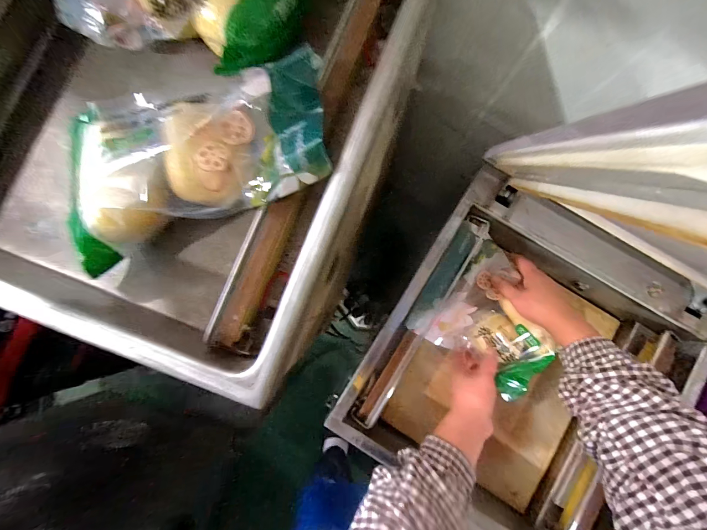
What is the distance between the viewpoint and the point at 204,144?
0.252 metres

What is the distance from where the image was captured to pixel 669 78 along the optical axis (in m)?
0.388

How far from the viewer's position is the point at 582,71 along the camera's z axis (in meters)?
0.432

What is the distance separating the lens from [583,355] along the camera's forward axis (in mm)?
353

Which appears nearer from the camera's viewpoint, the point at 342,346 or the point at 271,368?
the point at 271,368

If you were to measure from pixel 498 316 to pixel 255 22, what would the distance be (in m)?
0.483

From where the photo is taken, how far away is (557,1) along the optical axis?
38.0cm

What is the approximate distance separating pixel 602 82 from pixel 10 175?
2.350 ft

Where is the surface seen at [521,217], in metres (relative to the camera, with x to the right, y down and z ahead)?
(0.264, -0.075, 0.486)

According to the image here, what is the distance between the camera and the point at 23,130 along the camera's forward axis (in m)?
0.307

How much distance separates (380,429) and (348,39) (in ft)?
1.833

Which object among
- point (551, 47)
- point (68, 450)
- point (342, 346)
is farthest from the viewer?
point (342, 346)

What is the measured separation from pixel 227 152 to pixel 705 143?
588 mm

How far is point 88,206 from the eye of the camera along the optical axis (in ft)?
0.851

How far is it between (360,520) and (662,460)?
271 mm

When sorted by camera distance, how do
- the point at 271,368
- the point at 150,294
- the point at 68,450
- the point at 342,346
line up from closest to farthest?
the point at 271,368 < the point at 150,294 < the point at 68,450 < the point at 342,346

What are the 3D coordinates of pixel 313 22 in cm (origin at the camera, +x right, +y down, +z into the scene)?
(-4.2, -25.4, 32.3)

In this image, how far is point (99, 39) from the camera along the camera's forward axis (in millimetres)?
320

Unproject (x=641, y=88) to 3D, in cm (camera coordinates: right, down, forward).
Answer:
(38.4, -23.5, 41.1)

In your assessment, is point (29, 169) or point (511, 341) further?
point (511, 341)

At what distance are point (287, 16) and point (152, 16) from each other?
0.135 metres

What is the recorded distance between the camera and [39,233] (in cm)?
32.1

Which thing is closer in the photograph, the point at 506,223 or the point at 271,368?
the point at 271,368
